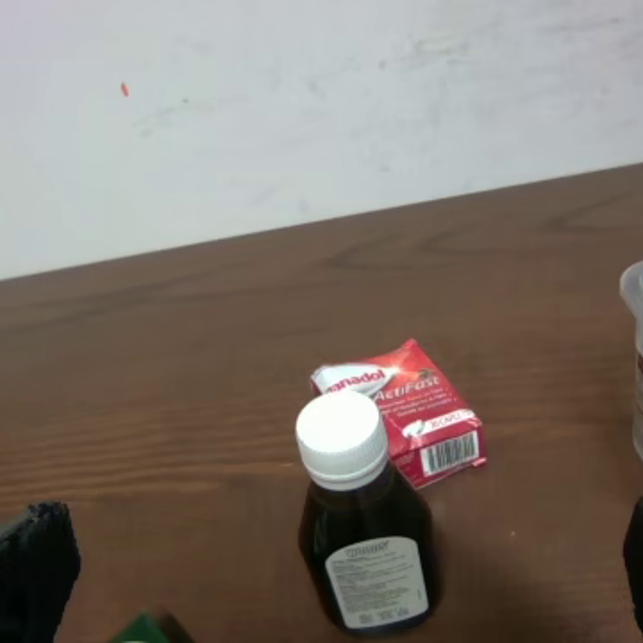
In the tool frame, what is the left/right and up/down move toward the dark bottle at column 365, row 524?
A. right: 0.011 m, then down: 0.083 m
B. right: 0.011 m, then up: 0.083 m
A. right: 0.011 m, then down: 0.083 m
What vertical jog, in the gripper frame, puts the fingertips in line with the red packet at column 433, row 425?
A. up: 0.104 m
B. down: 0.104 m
B. down: 0.104 m
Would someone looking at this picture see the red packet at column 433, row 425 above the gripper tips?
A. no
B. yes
B. yes
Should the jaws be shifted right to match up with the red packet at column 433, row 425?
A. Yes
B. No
A. Yes
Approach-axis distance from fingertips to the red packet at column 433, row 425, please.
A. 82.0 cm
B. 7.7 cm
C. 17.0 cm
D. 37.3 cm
C. 17.0 cm
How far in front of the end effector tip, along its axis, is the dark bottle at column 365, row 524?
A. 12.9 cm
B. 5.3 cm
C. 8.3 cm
C. 8.3 cm
